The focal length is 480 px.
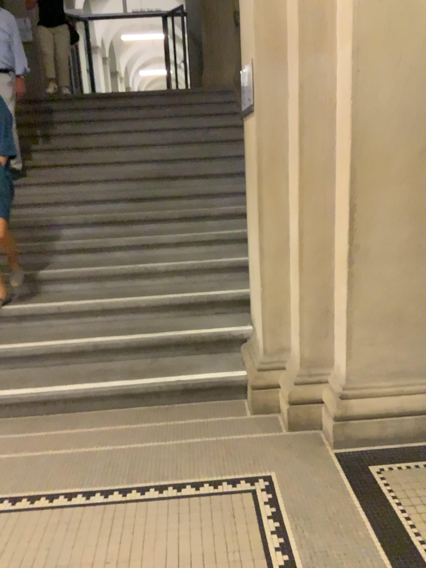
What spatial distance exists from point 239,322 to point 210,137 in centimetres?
253

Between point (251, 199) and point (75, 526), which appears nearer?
point (75, 526)

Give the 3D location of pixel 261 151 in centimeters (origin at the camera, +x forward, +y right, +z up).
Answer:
(247, 26, 66)

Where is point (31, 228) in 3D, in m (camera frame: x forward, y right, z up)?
(4.02, -1.52, 0.41)

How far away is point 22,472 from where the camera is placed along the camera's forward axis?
223cm

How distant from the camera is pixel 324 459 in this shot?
2.22 m

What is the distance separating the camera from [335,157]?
2.12 meters

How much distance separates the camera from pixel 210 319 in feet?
10.4

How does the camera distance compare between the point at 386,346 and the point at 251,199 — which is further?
the point at 251,199

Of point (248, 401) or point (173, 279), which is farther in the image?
point (173, 279)

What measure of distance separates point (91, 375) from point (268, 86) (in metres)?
1.88

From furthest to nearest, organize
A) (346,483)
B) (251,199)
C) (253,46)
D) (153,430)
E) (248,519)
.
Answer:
1. (251,199)
2. (153,430)
3. (253,46)
4. (346,483)
5. (248,519)

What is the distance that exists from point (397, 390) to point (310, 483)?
61 cm

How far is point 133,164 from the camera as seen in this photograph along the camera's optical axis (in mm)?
4746

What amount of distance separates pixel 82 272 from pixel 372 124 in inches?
93.2

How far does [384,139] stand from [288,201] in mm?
539

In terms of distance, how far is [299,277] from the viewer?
8.01 feet

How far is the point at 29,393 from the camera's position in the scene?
9.06 feet

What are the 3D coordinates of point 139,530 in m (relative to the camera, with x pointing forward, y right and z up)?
(1.85, -0.28, -0.98)

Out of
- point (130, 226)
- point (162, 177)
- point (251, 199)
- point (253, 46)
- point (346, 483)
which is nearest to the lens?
point (346, 483)

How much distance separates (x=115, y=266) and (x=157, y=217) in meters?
0.66

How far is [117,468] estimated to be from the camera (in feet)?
7.33

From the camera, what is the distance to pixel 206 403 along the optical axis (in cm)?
274
